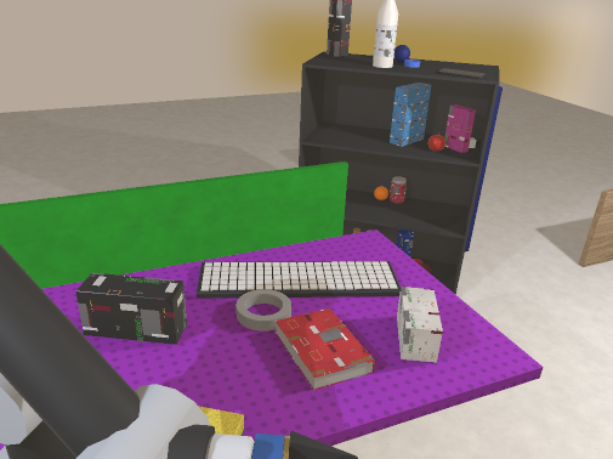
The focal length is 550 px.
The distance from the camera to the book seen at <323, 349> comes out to ninety-seven centimetres.
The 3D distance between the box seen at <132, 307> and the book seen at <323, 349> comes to thirty-five centimetres.
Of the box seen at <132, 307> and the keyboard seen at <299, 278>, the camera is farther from the keyboard.
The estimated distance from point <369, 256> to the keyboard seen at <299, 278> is twenty-two centimetres.
